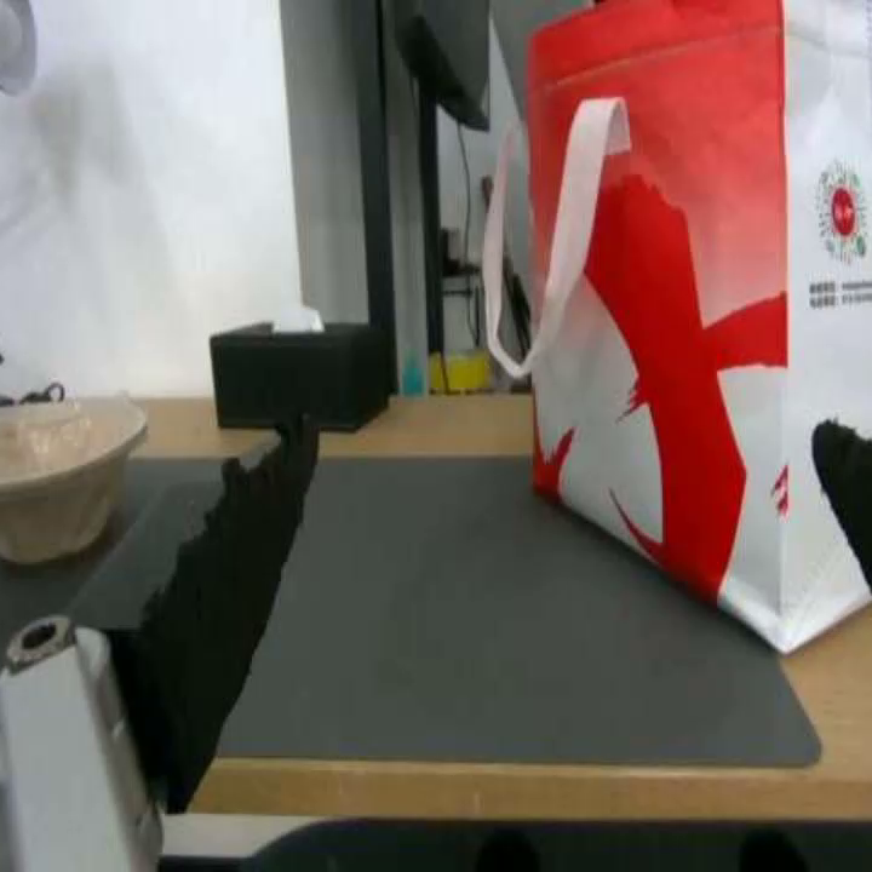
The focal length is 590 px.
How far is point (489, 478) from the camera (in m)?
0.611
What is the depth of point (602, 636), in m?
0.383
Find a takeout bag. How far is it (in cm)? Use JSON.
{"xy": [733, 191], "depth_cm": 32.7}
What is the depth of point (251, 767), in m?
0.302
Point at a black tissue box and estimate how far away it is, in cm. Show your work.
Pixel: (330, 377)
Endpoints: (213, 377), (390, 377)
Apparent span = 390 - 213 = 177 px
Actual span: about 23.1 cm
Distance from the camera = focal length * actual span / apparent span = 590 * 23.1 / 177 = 77.0 cm
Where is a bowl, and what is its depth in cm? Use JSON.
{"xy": [67, 488], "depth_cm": 43.1}
